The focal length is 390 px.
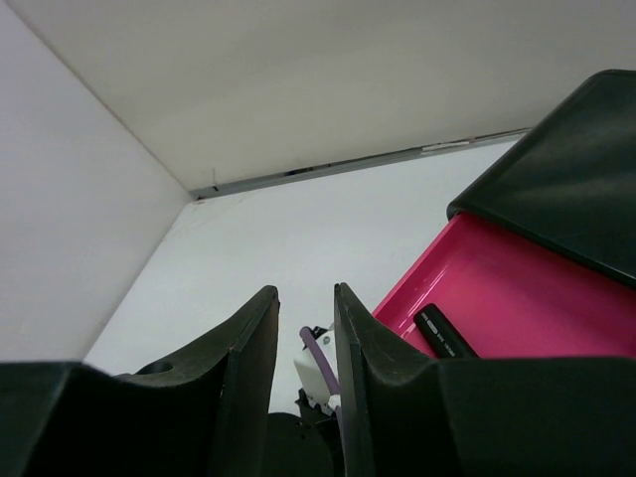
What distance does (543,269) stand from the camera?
0.300m

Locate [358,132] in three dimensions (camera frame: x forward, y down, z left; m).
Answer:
(0.730, -0.202, -0.071)

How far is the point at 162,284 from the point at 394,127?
545mm

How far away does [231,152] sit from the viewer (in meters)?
0.857

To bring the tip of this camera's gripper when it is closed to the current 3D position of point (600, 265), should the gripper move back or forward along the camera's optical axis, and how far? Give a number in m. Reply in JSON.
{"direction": "forward", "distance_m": 0.087}

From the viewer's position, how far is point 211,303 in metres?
0.682

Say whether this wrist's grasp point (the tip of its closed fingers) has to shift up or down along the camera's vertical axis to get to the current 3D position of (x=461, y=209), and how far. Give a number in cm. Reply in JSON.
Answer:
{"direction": "up", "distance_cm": 4.7}

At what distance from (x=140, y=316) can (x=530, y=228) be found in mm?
707

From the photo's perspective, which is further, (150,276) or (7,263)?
(150,276)

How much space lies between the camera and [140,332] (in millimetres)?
721

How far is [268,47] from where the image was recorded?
0.645 meters

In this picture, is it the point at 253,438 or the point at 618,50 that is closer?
the point at 253,438

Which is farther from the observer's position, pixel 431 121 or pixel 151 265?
pixel 151 265

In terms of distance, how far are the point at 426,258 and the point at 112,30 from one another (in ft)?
2.305

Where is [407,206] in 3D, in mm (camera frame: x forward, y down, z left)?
(614, -55, -137)

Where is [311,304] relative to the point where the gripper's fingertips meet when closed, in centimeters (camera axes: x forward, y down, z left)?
(42.4, 7.2, 0.7)

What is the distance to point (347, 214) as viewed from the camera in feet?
2.199

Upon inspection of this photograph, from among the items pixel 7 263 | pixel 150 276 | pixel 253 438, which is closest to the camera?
pixel 253 438

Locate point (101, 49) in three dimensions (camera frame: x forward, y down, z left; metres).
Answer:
(0.731, -0.362, 0.411)

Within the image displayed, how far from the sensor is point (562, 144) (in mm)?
311

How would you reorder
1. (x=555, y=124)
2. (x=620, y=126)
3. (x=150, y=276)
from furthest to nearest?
1. (x=150, y=276)
2. (x=555, y=124)
3. (x=620, y=126)

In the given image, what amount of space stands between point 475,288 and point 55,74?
0.854 m

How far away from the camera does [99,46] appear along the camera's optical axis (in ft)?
2.381

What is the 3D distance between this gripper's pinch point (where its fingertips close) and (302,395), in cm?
21.2

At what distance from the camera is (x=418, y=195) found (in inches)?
24.45

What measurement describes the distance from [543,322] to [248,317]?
0.257m

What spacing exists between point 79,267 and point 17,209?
0.149 metres
